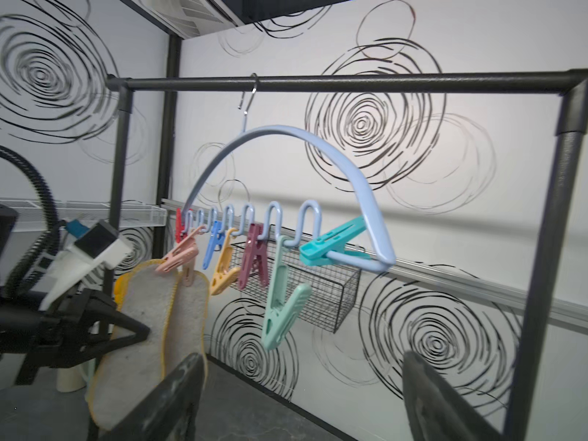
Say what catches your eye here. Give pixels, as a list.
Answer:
- pale blue arched plastic hanger (275, 131)

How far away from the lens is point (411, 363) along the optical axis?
8.7cm

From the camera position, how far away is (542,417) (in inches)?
17.36

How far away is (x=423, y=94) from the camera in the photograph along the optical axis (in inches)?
19.68

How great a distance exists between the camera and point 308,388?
655 mm

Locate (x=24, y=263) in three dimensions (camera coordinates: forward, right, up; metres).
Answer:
(0.255, -0.267, -0.040)

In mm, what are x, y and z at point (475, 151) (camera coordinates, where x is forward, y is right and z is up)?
(462, 352, 124)

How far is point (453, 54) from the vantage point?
0.47 meters

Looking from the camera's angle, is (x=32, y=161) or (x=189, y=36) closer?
(x=32, y=161)

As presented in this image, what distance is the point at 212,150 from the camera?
0.80 metres

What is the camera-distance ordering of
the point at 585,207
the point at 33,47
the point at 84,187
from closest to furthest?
1. the point at 585,207
2. the point at 33,47
3. the point at 84,187

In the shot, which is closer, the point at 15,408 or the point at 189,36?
the point at 15,408

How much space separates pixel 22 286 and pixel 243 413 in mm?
517

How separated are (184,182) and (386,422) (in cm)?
87.3

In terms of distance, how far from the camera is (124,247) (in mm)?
291

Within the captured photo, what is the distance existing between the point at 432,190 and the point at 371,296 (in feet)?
0.87

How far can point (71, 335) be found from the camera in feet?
0.87

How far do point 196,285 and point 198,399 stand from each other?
308mm
